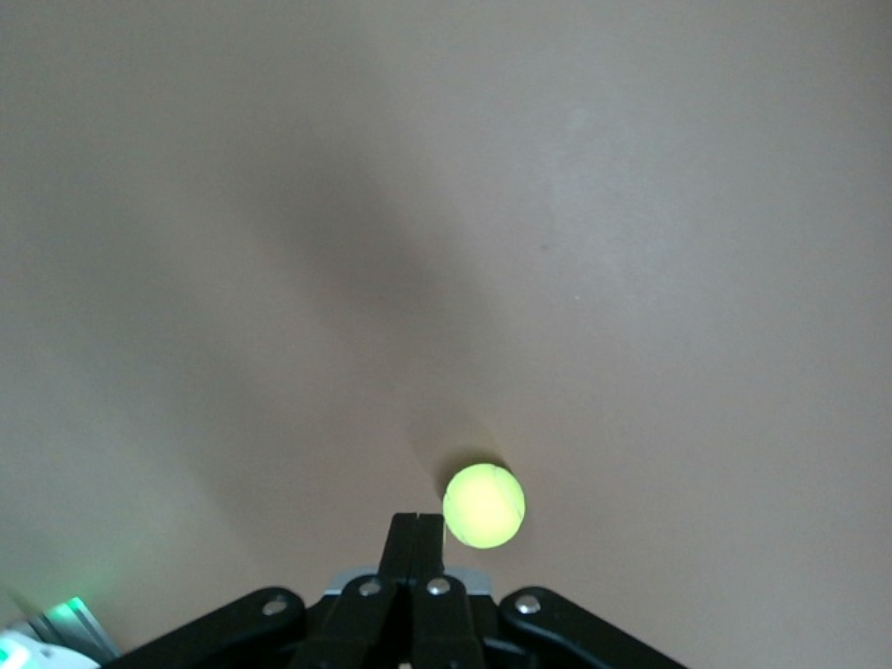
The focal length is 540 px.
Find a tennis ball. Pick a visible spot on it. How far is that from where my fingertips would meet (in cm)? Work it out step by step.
Where the fingertips would meet: pixel (416, 544), depth ≈ 16.4 cm
Tennis ball: pixel (484, 508), depth ≈ 40.8 cm
Forward = object depth - fingertip depth = 40.8 - 16.4 = 24.4 cm
Right of the fingertips ≈ 3.6 cm
Down from the fingertips ≈ 6.4 cm
Total distance = √(forward² + right² + down²) = √(24.4² + 3.6² + 6.4²) = 25.5 cm
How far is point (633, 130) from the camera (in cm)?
36.0
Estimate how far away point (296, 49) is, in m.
0.353
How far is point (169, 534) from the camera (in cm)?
47.7
